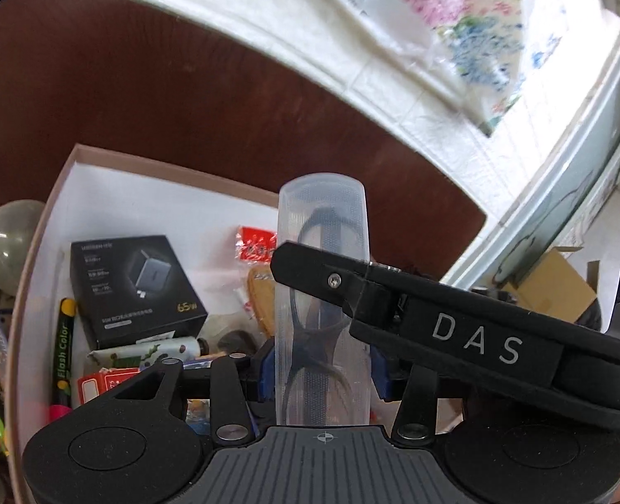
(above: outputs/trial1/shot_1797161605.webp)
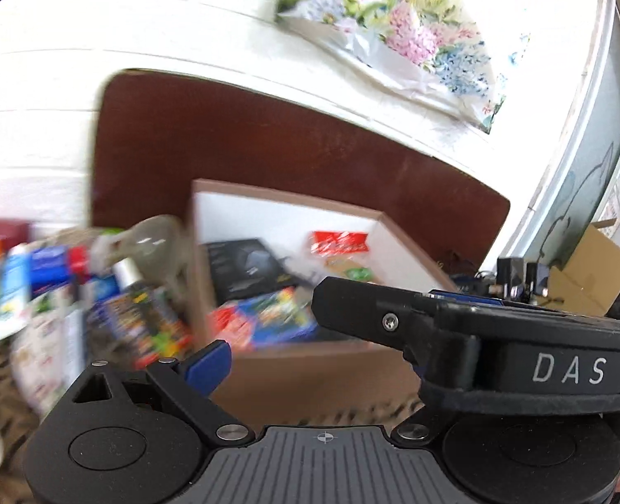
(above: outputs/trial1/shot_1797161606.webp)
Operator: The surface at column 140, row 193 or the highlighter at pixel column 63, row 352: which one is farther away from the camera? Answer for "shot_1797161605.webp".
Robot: the surface at column 140, row 193
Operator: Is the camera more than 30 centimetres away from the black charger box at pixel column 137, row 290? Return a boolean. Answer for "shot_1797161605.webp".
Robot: false
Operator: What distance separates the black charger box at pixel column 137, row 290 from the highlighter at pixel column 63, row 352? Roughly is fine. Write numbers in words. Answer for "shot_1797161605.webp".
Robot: eight centimetres
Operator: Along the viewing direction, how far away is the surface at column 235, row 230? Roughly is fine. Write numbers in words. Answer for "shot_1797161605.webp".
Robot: thirty-two centimetres
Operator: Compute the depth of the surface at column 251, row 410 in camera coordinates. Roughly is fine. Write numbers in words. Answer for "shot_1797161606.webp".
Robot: twenty-two centimetres
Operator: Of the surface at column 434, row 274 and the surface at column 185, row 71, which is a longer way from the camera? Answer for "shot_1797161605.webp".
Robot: the surface at column 434, row 274
